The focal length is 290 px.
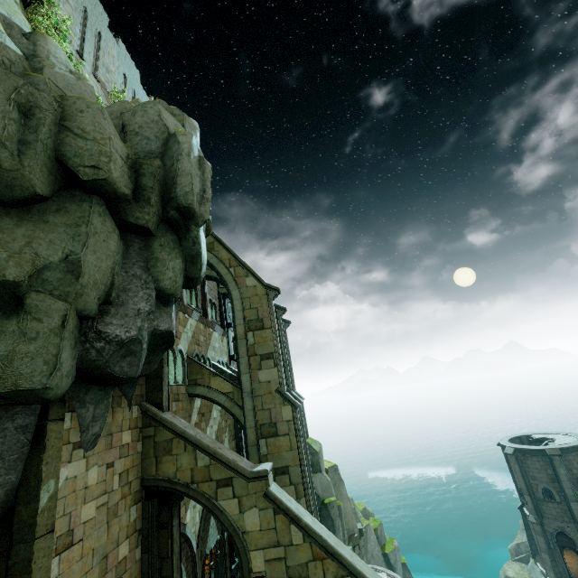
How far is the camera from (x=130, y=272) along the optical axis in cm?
930

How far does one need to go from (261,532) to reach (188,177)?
40.5 ft

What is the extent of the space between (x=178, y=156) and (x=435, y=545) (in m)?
67.0

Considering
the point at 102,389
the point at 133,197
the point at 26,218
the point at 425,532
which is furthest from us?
the point at 425,532

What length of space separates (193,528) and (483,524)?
248 feet

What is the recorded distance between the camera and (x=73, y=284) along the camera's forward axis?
749 cm

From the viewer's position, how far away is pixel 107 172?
26.4 ft

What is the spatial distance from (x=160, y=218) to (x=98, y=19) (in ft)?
47.4

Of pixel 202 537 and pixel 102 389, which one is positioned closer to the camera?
pixel 102 389

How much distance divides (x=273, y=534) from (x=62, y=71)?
53.3 ft

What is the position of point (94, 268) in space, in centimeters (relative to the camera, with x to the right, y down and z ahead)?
(-538, -56, 800)

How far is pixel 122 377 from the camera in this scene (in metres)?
8.52

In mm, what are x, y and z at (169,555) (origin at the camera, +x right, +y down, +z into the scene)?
(-3989, 8895, 9633)

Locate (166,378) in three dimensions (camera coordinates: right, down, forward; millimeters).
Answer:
(-5008, 3678, 11828)

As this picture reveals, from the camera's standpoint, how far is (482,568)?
39938 mm

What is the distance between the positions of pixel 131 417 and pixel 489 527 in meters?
79.8

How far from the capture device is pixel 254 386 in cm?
1496

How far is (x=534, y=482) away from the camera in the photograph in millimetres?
25938

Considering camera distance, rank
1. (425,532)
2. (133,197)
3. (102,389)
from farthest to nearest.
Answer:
1. (425,532)
2. (133,197)
3. (102,389)

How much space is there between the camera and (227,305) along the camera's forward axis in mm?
26422

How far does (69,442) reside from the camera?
7.59 metres

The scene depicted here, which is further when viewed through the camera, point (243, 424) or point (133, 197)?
point (243, 424)

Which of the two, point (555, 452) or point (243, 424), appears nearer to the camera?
point (243, 424)
